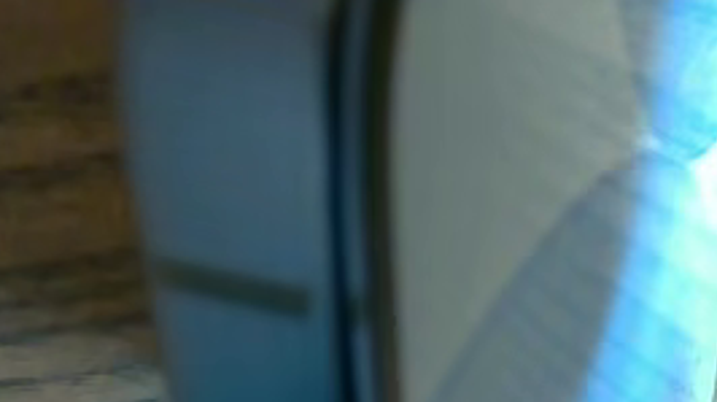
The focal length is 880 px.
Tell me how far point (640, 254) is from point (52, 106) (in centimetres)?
5.8

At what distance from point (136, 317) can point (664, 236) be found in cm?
5.6

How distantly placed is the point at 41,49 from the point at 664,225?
0.201 feet

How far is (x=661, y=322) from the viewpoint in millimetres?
89

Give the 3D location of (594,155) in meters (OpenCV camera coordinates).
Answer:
(0.022, -0.004, 0.080)

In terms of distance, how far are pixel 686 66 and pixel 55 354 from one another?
2.82 inches

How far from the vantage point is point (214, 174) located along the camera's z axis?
3.06 inches

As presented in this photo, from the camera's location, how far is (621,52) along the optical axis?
79 mm

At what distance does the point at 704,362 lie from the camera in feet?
0.329

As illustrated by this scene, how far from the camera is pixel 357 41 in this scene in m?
0.073

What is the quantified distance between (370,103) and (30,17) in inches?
1.33

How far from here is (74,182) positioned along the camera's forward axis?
0.301 feet

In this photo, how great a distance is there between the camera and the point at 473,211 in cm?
7.6

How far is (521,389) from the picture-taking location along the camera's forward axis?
0.079 m

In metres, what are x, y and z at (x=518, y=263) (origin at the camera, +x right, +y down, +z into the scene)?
(0.015, 0.006, 0.079)

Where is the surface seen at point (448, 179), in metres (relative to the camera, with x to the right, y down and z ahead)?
(0.008, -0.002, 0.075)

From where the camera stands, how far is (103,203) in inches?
3.65
